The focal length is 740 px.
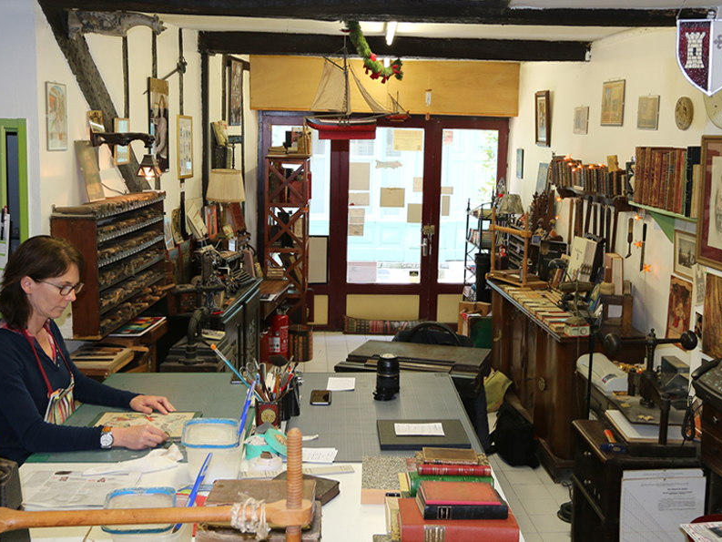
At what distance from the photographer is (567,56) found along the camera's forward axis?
692 centimetres

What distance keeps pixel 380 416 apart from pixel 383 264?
6261 mm

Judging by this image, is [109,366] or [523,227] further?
[523,227]

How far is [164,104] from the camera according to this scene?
6095 mm

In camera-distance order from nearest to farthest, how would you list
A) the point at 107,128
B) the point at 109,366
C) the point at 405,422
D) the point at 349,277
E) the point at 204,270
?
the point at 405,422 < the point at 109,366 < the point at 107,128 < the point at 204,270 < the point at 349,277

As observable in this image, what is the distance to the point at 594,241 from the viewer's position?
19.9 feet

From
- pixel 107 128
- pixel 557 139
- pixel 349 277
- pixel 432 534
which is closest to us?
pixel 432 534

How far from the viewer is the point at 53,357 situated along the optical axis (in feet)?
9.59

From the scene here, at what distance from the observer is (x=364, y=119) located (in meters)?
5.81

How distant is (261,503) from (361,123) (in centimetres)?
472

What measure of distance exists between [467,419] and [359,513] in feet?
3.21

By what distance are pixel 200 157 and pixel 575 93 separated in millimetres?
3681

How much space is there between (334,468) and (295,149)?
20.1 ft

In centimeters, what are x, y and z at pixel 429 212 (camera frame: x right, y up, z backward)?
(85, 73, -931)

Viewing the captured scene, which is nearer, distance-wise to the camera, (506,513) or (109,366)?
(506,513)

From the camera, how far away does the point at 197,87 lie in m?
7.15

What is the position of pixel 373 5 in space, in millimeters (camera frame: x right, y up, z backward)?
(69, 1442, -4056)

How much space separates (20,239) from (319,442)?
2.06 metres

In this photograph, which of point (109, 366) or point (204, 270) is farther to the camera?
point (204, 270)

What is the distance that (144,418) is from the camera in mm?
2928

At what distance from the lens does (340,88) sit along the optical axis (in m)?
5.98

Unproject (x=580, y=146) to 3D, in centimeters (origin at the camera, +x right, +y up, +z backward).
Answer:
(202, 115, -689)

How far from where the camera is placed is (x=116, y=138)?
453 centimetres
